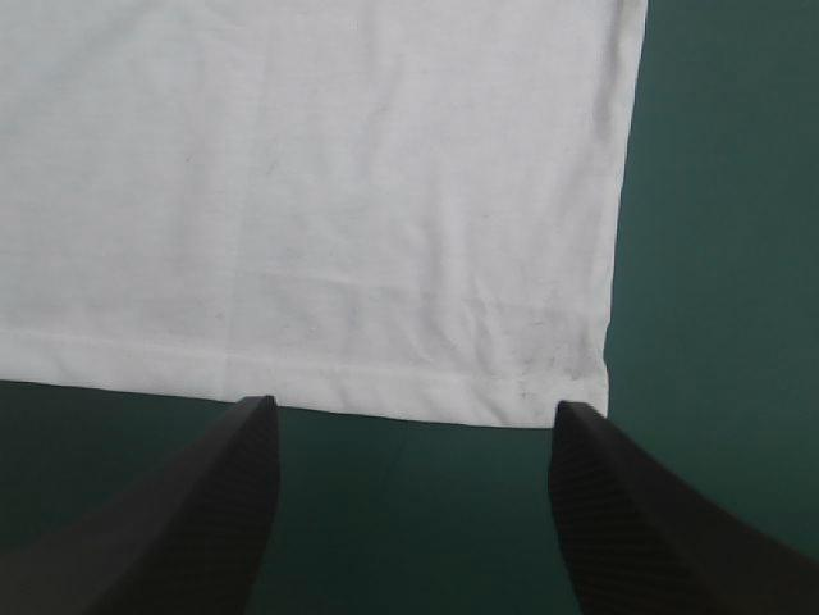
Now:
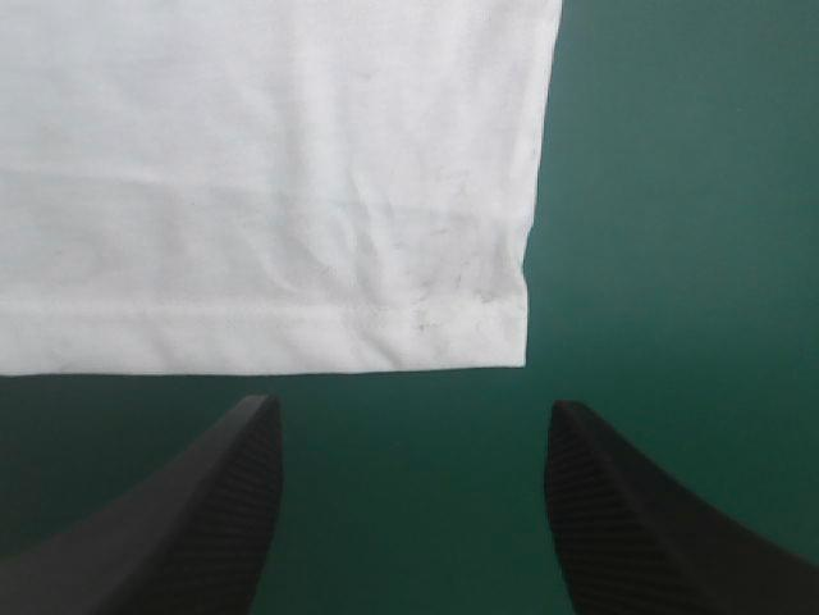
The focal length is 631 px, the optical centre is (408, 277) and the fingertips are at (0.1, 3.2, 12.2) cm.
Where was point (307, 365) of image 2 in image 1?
[438, 416]
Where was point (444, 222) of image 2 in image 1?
[541, 316]
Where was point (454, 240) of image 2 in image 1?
[548, 330]
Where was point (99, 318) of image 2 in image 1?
[305, 370]
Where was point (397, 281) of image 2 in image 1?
[505, 358]
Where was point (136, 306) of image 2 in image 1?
[328, 364]
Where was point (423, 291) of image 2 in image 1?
[524, 367]
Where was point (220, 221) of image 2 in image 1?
[386, 309]
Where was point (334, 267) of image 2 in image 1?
[460, 345]
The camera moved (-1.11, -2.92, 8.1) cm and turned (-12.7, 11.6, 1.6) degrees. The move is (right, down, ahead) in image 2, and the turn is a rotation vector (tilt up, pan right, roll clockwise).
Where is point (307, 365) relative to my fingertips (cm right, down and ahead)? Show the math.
Match in image 1: (438, 416)
Lens distortion: small
Without the rotation = (438, 416) rotated by (12.7, -11.6, -1.6) degrees = (312, 275)
Parallax in y = 275 - 365 = -90 px
Pixels from centre = 275 - 277 = -2 px
Depth = (focal length · move down - pixels from centre · move ahead) / parallax = (631 · (-2.92) - (-2) · 8.1) / (-90) = (-1842.52 - (-16.2)) / (-90) = -1826.32 / (-90) = 20.3 cm
Right of the camera = (x - centre x) · depth / focal length = (307 - 408) · 20.3 / 631 = -3.2 cm
Down from the camera = (y - centre y) · depth / focal length = (365 - 277) · 20.3 / 631 = 2.8 cm
Offset = (right, down, depth) - fingertips = (-3.2, 2.8, 20.3) - (0.1, 3.2, 12.2) = (-3.3, -0.4, 8.1) cm
Would the fingertips close on that exact spot? no
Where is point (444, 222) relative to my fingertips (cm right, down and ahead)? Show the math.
Match in image 1: (541, 316)
Lens distortion: small
Without the rotation = (541, 316) rotated by (12.7, -11.6, -1.6) degrees = (411, 173)
Parallax in y = 173 - 222 = -49 px
Pixels from centre = 173 - 277 = -104 px
Depth = (focal length · move down - pixels from centre · move ahead) / parallax = (631 · (-2.92) - (-104) · 8.1) / (-49) = (-1842.52 - (-842.4)) / (-49) = -1000.12 / (-49) = 20.4 cm
Right of the camera = (x - centre x) · depth / focal length = (444 - 408) · 20.4 / 631 = 1.2 cm
Down from the camera = (y - centre y) · depth / focal length = (222 - 277) · 20.4 / 631 = -1.8 cm
Offset = (right, down, depth) - fingertips = (1.2, -1.8, 20.4) - (0.1, 3.2, 12.2) = (1.1, -5.0, 8.2) cm
Would the fingertips close on that exact spot? no
